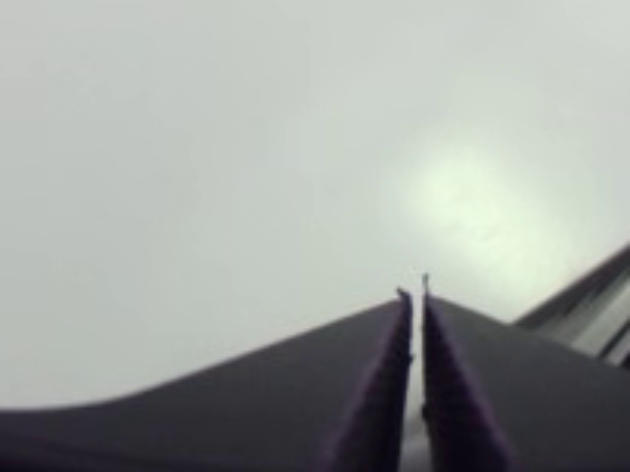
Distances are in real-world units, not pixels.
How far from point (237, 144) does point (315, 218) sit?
34 millimetres

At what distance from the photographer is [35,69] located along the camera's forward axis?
0.700ft

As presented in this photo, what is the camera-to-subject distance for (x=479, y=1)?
26.6cm

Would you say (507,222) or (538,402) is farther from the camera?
(507,222)

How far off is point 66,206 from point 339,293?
0.085 meters

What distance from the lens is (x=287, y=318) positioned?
20.2 cm

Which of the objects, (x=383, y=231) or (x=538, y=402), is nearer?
(x=538, y=402)

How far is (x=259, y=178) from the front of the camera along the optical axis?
0.713 ft

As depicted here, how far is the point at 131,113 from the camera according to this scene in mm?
216

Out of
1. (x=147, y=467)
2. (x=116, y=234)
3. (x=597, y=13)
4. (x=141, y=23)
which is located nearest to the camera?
(x=147, y=467)

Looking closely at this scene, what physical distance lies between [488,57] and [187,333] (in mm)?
152

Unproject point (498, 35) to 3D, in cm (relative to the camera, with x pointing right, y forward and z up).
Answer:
(7.2, 26.2, 7.8)

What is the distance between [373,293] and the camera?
0.691 feet

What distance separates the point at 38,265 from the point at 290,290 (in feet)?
0.241

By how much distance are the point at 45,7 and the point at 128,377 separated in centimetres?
12.8

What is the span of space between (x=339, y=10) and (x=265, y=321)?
119 mm

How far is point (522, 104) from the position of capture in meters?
0.251

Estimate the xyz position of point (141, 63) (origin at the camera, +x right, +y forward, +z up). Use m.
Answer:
(-0.058, 0.223, 0.055)

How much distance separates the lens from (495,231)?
22.8cm

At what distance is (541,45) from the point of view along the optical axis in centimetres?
26.5

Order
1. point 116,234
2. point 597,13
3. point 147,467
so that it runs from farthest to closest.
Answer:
1. point 597,13
2. point 116,234
3. point 147,467

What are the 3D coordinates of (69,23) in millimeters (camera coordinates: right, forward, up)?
(-85, 223, 69)

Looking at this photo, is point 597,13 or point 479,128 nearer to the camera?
point 479,128
